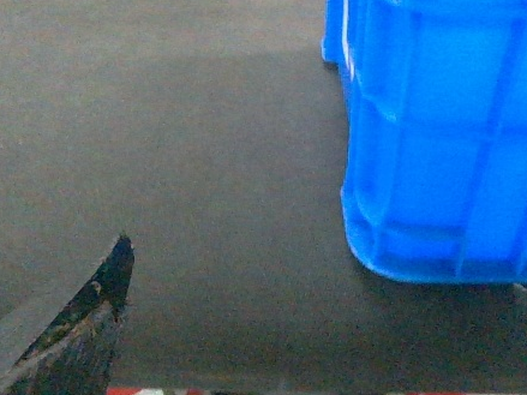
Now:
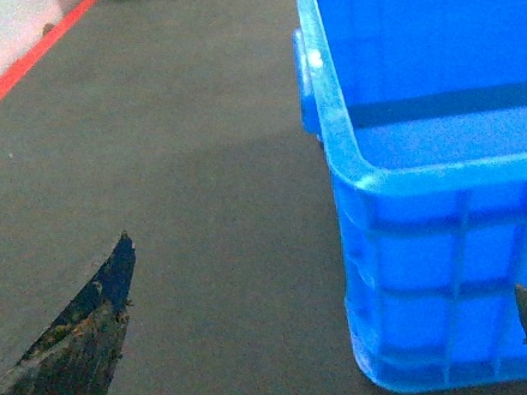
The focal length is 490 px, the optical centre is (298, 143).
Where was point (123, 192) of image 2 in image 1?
[100, 79]
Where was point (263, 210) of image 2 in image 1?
[256, 109]
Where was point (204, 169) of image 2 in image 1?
[195, 71]
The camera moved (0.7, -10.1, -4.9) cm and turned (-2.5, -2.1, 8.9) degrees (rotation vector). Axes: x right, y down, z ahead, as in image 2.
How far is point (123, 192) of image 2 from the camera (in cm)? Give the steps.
Same point in image 1: (100, 79)
Lens distortion: small
Without the rotation = (100, 79) rotated by (2.5, 2.1, -8.9) degrees = (111, 88)
Shift in y = 88 - 192 = -104 px
Pixels from centre = 88 - 143 = -55 px
Depth = (focal length * move down - pixels from centre * move ahead) / shift = (490 * (-10.1) - (-55) * (-4.9)) / (-104) = (-4949 - 269.5) / (-104) = -5218.5 / (-104) = 50.2 cm
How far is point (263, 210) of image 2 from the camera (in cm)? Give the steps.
Same point in image 1: (256, 109)
Lens distortion: small
Without the rotation = (256, 109) rotated by (2.5, 2.1, -8.9) degrees = (267, 93)
Shift in y = 93 - 210 = -117 px
Pixels from centre = 93 - 143 = -50 px
Depth = (focal length * move down - pixels from centre * move ahead) / shift = (490 * (-10.1) - (-50) * (-4.9)) / (-117) = (-4949 - 245) / (-117) = -5194 / (-117) = 44.4 cm
